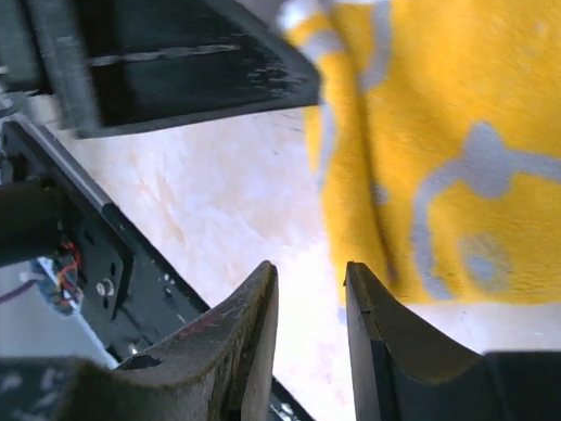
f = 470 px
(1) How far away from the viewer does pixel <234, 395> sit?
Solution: About 7.3 centimeters.
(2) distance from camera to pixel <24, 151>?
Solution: About 41.5 centimeters.
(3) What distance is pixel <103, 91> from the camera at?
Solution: About 15.9 centimeters.
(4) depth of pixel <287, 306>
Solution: About 25.4 centimeters.
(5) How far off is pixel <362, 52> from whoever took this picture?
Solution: About 16.9 centimeters.
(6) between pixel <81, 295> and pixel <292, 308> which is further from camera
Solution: Pixel <81, 295>.
